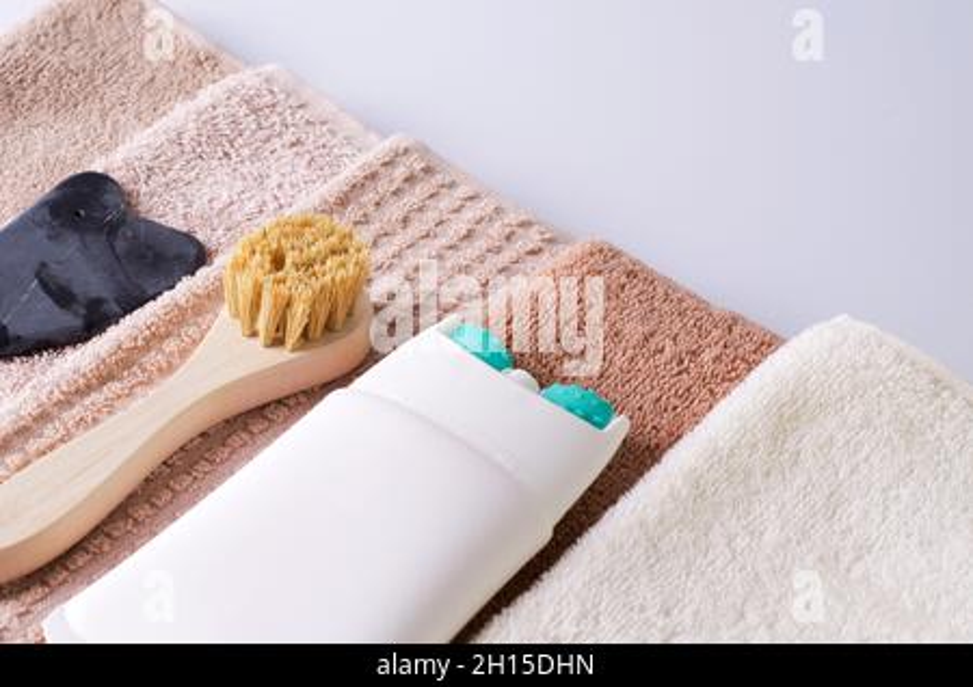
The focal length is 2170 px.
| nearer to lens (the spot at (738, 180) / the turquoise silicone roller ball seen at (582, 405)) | The turquoise silicone roller ball seen at (582, 405). |
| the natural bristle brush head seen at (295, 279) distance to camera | 72.9 cm. |
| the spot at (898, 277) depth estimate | 86.1 cm. |
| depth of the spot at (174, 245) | 79.8 cm. |
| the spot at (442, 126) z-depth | 91.0 cm. |
